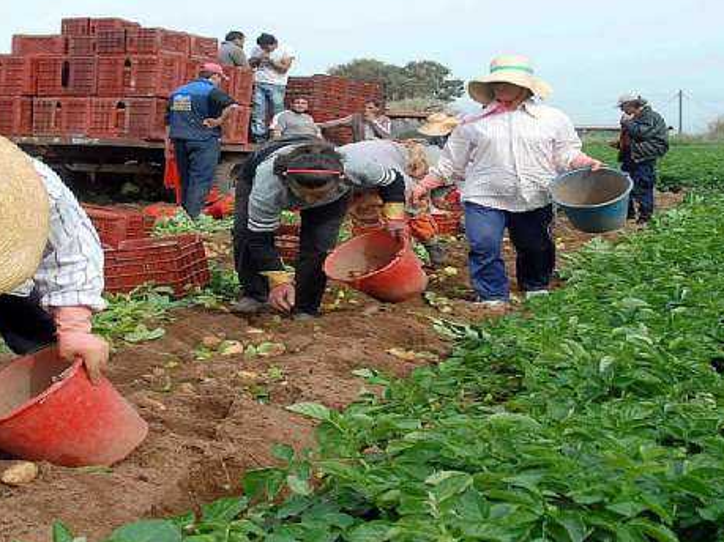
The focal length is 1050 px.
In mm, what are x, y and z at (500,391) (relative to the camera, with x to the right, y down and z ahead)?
(489, 425, 3684)

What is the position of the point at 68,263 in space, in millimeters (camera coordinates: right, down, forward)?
(-875, -21, 3142)

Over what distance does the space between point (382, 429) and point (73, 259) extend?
1.18 m

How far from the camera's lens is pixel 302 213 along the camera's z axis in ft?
18.5

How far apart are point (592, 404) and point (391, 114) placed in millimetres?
11102

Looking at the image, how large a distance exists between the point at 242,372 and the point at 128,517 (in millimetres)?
1602

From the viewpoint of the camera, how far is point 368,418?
8.43 feet

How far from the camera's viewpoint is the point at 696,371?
3150mm

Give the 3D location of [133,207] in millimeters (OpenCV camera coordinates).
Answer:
(-2659, -743, 12233)

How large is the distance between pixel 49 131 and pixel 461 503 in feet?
36.2

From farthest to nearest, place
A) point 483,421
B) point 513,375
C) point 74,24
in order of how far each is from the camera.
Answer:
point 74,24 > point 513,375 > point 483,421

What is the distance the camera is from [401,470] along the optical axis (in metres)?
2.30

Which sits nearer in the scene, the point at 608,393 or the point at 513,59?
the point at 608,393

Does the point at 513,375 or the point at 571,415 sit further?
the point at 513,375

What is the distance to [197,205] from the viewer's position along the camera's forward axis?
994 centimetres

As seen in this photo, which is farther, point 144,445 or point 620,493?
point 144,445

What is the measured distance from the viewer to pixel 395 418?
2712 mm

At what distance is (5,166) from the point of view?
293 centimetres

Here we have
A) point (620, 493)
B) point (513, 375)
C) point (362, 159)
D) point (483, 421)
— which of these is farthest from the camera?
point (362, 159)

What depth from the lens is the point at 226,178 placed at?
1201 centimetres

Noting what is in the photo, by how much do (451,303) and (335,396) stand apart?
7.99 feet

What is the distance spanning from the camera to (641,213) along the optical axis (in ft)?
40.1

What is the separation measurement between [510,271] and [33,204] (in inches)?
217
